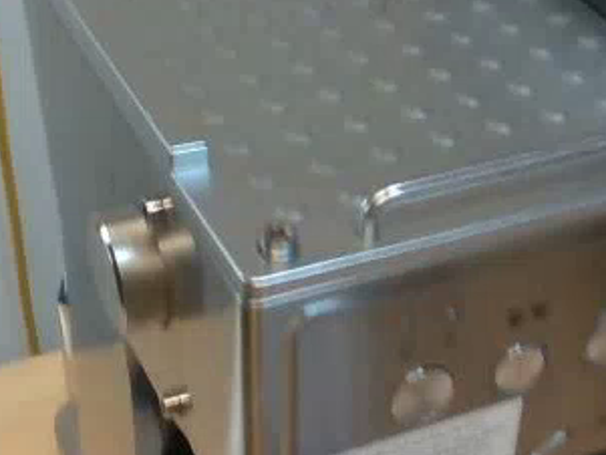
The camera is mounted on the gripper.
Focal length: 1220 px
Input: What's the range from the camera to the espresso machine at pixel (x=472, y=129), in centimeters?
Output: 34.0 centimeters.
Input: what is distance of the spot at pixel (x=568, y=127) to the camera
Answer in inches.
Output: 13.4 inches.
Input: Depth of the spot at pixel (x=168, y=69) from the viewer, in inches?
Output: 14.5 inches.
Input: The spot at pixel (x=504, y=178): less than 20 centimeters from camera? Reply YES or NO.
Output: NO.
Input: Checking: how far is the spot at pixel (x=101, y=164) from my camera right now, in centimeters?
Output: 40.1 centimeters.
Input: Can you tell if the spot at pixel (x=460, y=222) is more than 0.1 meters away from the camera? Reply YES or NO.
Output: YES.
